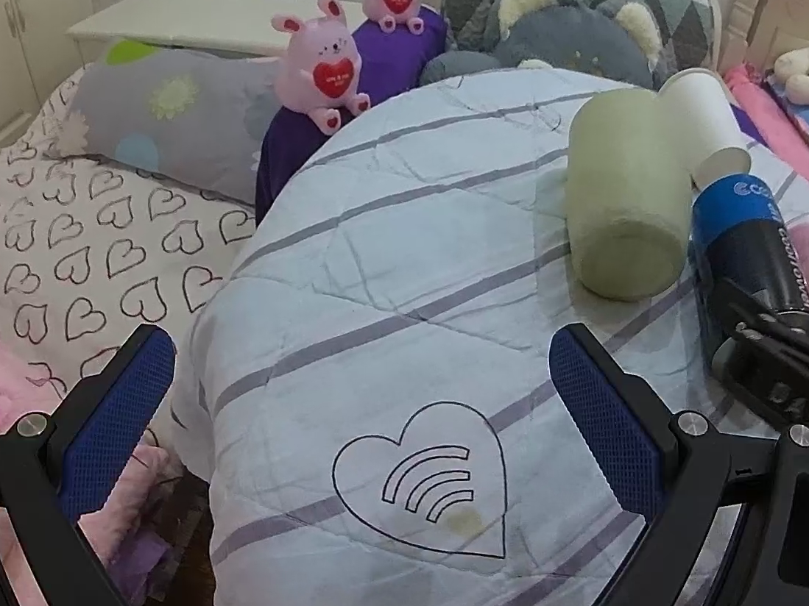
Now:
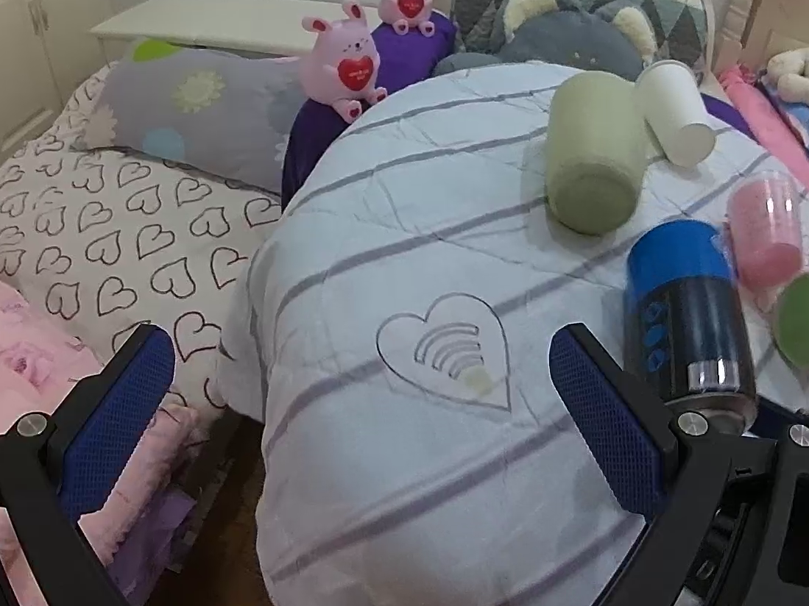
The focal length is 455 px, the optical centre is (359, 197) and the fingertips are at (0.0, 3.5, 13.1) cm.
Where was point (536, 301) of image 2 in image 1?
[546, 404]
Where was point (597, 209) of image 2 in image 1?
[635, 274]
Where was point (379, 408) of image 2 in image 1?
[335, 558]
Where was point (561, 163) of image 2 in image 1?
[590, 215]
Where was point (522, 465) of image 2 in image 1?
out of view
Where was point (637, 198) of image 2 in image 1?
[683, 260]
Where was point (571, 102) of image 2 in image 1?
[596, 132]
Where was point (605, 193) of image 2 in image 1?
[647, 257]
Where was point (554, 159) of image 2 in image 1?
[579, 207]
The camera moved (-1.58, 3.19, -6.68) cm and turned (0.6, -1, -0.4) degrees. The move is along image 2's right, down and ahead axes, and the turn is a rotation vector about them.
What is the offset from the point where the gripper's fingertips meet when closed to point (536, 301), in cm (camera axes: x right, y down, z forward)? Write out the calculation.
In image 1: (546, 404)
Lens distortion: too large to triangulate
Estimated depth ≈ 22.8 cm
Right of the camera ≈ 9.6 cm
Down from the camera ≈ 5.6 cm
From the fingertips = (right, down, depth) − fingertips = (9.6, 5.6, 22.8) − (0.0, 3.5, 13.1) = (9.6, 2.1, 9.7) cm
Between the fingers? no
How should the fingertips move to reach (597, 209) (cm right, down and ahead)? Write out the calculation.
In image 1: (635, 274)
Lens distortion: too large to triangulate
Estimated depth ≈ 25.3 cm
Right of the camera ≈ 14.7 cm
Down from the camera ≈ 0.7 cm
From the fingertips = (right, down, depth) − fingertips = (14.7, 0.7, 25.3) − (0.0, 3.5, 13.1) = (14.7, -2.8, 12.2) cm
Between the fingers? no
